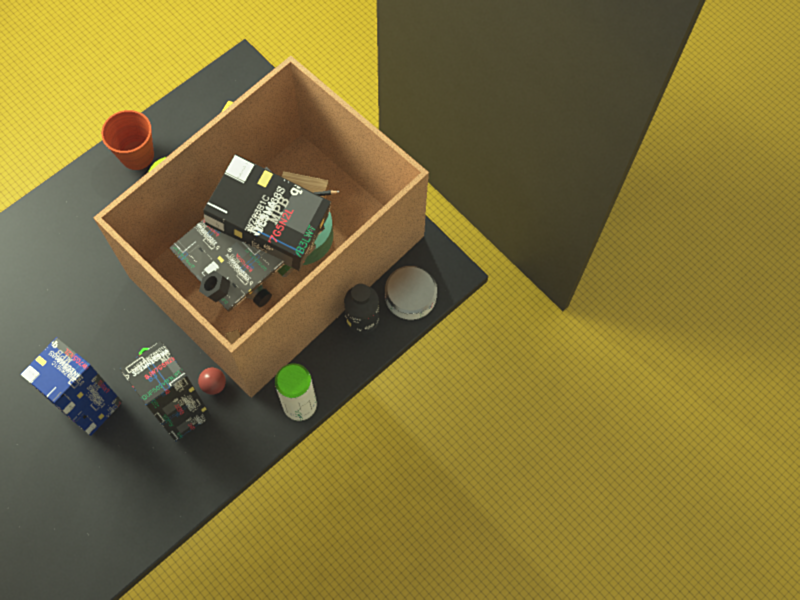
Q: What distance is the can located at x=296, y=391 from the camera at? (Unit: m)
A: 1.5 metres.
Q: What distance is the box located at x=266, y=212 from the camera at? (Unit: m)
A: 1.5 metres.
Q: What distance is the point at x=365, y=333 from the camera at? (Unit: m)
A: 1.6 metres.
Q: What distance is the point at x=778, y=68 from the camera at? (Unit: m)
A: 2.7 metres.
Q: What distance is the nut located at x=210, y=284 from the camera at? (Unit: m)
A: 1.5 metres.
Q: What distance is the point at x=402, y=505 from the camera at? (Unit: m)
A: 2.3 metres.
